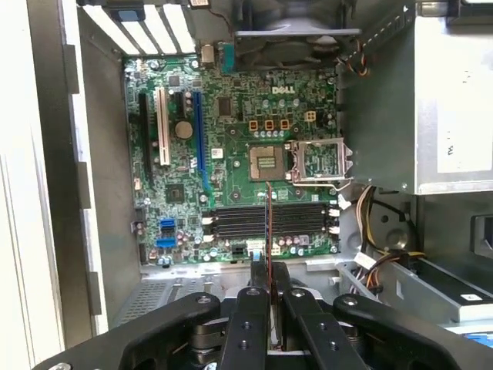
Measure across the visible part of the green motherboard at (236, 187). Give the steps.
Physical size ≈ 22.4 cm
Endpoints: (230, 73), (240, 260)
Size in the image = √((240 - 230)² + (260 - 73)²) = 187 px
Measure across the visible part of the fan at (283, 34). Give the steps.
Physical size ≈ 9.0 cm
Endpoints: (235, 35), (359, 33)
Size in the image = √((359 - 235)² + (35 - 33)²) = 124 px
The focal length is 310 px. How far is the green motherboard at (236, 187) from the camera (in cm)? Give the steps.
Distance from the camera = focal length · physical size / size in the image = 310 · 22.4 / 187 = 37.1 cm
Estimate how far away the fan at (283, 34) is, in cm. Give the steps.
Distance from the camera = focal length · physical size / size in the image = 310 · 9.0 / 124 = 22.5 cm
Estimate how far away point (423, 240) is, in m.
0.384
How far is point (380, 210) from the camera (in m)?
0.389
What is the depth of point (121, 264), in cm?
31.7
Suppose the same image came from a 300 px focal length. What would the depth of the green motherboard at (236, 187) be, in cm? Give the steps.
Distance from the camera = focal length · physical size / size in the image = 300 · 22.4 / 187 = 35.9 cm
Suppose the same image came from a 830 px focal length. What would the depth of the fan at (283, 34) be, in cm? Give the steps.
Distance from the camera = focal length · physical size / size in the image = 830 · 9.0 / 124 = 60.2 cm
